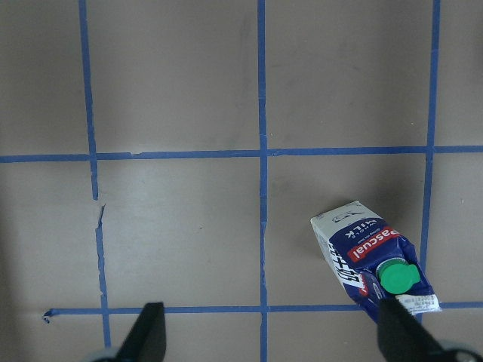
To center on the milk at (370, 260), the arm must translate right.
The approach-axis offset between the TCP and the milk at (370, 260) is 17.4 cm.
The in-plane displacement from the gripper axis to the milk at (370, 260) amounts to 11.0 cm to the right and 3.5 cm down.
